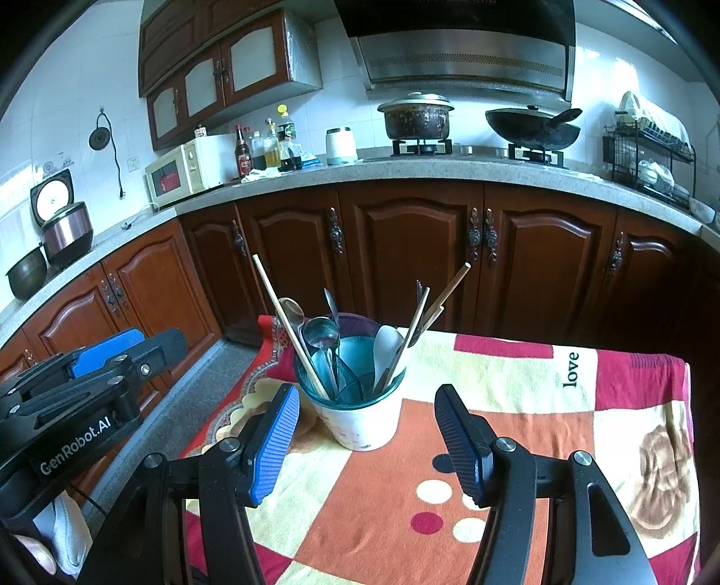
**Question:** What depth would a depth sensor at the camera report for the white utensil cup near 360,423 in centimeters? Digits only.
**Answer:** 27.6

**Question:** What depth would a depth sensor at the camera report for the pot near 416,119 in centimeters? Digits only.
**Answer:** 66.8

**Question:** What depth would a depth sensor at the camera report for the microwave near 189,173 in centimeters? Digits only.
**Answer:** 103.0

**Question:** What depth would a depth sensor at the camera report for the patterned cloth near 540,405 in centimeters? Digits only.
**Answer:** 32.8

**Question:** What depth would a depth sensor at the camera report for the white spoon near 387,349 in centimeters? Digits only.
**Answer:** 29.4

